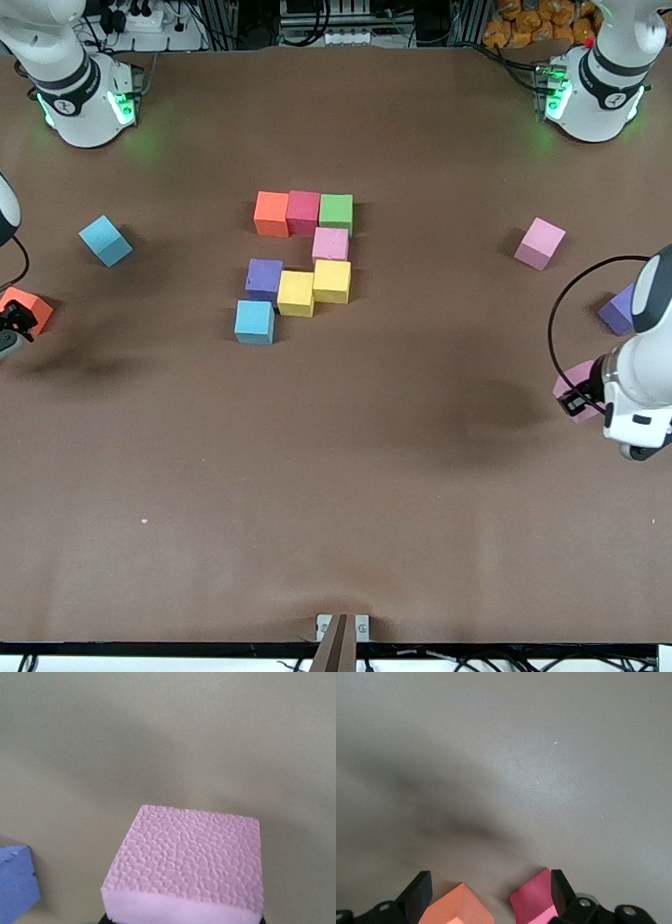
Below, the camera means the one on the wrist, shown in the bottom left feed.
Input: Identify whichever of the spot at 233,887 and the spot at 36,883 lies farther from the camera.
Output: spot at 36,883
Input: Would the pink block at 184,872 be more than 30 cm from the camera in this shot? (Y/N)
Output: N
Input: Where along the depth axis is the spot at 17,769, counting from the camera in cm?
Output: 32.3
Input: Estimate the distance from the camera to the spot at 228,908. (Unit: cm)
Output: 11.3
